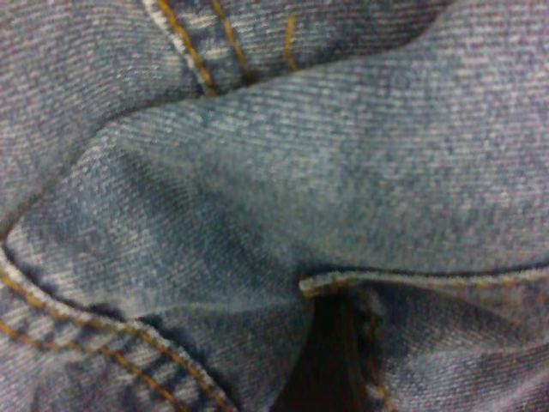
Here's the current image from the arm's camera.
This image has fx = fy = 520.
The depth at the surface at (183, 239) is 11.0 centimeters.
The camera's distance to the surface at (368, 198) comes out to 9.4 centimeters.
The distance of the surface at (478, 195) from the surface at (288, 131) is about 3.5 centimeters.
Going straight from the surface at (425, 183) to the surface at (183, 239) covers 5.0 centimeters.
